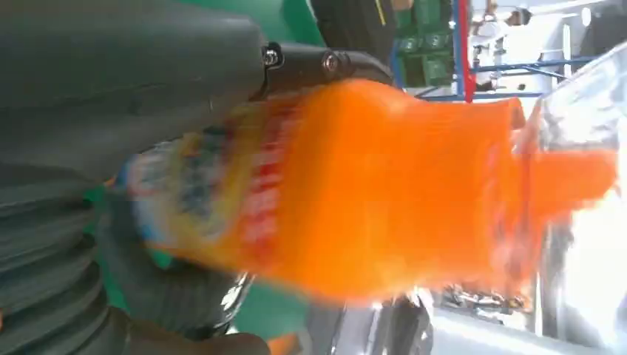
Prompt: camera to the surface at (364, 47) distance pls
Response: 721 mm

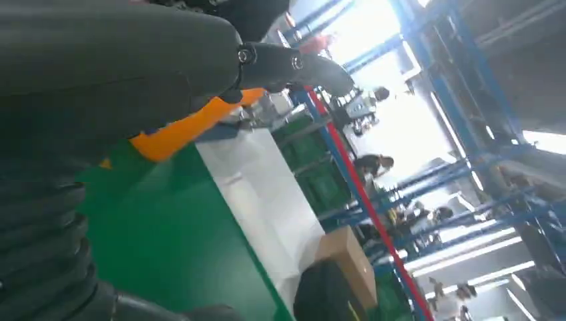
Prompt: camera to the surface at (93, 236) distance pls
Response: 352 mm

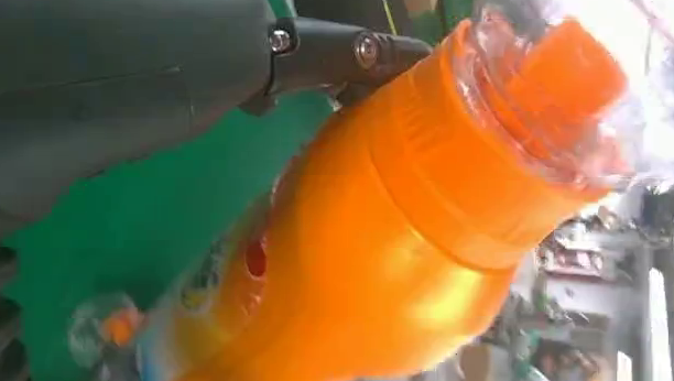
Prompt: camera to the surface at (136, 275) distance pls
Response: 449 mm

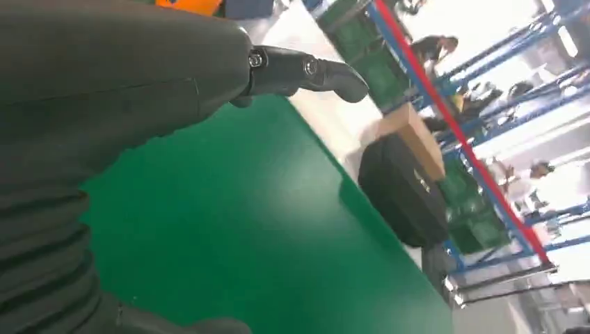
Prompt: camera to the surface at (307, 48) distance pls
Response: 910 mm

